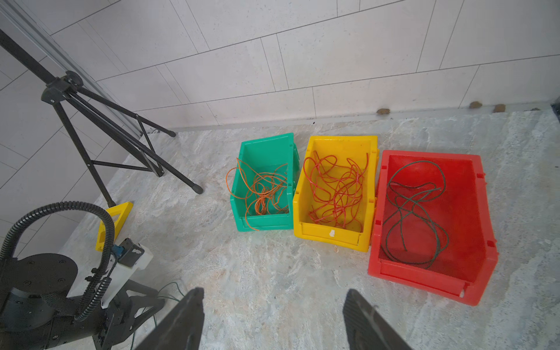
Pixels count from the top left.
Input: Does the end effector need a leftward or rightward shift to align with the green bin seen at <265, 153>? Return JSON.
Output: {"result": "left"}
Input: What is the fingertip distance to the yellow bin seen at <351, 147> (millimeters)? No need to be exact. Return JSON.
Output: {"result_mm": 339}
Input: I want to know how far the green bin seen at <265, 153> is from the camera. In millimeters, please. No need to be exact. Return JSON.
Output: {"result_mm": 459}
